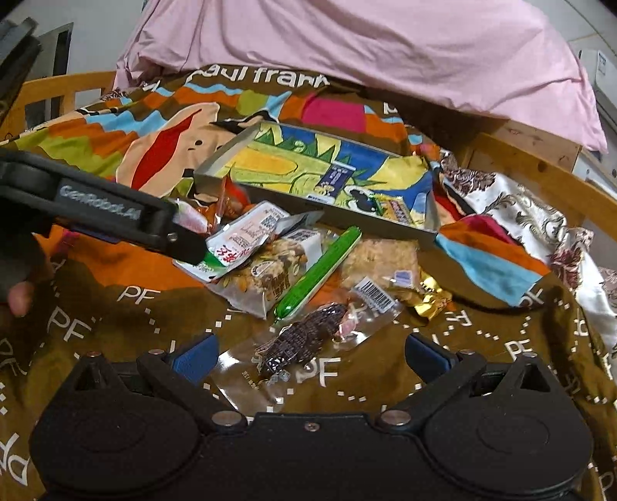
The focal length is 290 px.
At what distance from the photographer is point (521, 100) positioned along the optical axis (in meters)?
0.514

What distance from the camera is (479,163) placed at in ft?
2.175

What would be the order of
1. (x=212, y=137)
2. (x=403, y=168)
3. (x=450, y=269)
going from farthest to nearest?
1. (x=403, y=168)
2. (x=212, y=137)
3. (x=450, y=269)

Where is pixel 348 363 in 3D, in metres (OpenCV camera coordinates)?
(0.026, 0.069, 0.193)

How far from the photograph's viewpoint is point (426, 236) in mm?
352

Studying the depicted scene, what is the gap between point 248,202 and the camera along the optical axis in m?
0.364

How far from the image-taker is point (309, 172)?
0.483 metres

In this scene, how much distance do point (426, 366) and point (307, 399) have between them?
93 millimetres

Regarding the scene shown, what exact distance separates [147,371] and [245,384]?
0.363 ft

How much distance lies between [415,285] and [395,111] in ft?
2.041

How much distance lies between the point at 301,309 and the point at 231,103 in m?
0.528

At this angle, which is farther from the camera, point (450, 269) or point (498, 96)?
point (498, 96)

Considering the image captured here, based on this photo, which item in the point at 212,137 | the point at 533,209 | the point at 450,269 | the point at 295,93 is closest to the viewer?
the point at 450,269

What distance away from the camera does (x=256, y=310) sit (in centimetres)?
20.7

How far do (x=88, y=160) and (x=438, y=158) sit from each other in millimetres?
712

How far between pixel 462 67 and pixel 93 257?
84.9 centimetres

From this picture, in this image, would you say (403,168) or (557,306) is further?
(403,168)

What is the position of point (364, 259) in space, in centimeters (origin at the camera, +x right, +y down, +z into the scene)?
(5.2, -0.6, 28.4)

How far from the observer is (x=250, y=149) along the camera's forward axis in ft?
1.672

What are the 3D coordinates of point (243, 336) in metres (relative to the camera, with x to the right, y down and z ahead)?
(-0.047, 0.049, 0.193)

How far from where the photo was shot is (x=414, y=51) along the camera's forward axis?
554mm

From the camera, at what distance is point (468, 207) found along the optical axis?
451 millimetres

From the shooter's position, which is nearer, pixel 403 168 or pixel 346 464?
pixel 346 464
